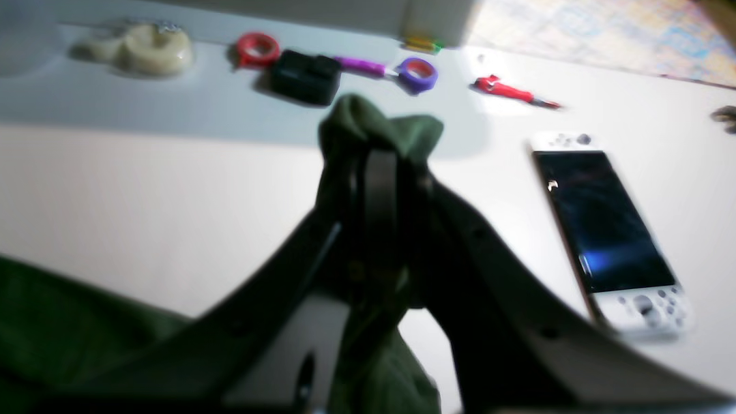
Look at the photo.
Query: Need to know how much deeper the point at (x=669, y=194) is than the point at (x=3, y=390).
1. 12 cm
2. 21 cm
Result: 2. 21 cm
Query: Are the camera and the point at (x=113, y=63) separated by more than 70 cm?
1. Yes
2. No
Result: 2. No
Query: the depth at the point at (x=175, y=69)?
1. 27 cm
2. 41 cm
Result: 2. 41 cm
